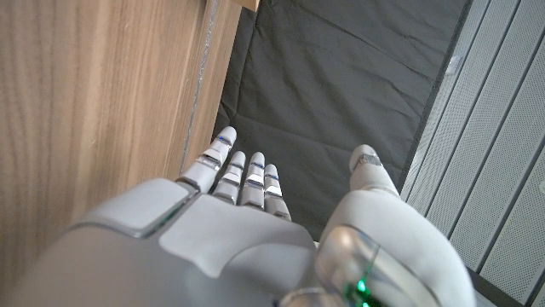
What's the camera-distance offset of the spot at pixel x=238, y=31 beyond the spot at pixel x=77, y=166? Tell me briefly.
Around 18.4 inches, I think.
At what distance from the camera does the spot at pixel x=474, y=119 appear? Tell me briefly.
Around 52.1 inches.
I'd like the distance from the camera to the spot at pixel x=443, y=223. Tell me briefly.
I'd estimate 52.0 inches.
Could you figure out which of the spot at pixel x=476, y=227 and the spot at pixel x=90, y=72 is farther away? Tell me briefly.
The spot at pixel x=476, y=227 is farther.
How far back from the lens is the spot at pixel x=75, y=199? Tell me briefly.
I'd estimate 6.6 inches.
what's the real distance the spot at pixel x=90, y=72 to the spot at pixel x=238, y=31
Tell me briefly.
Roughly 23.0 inches in a straight line.
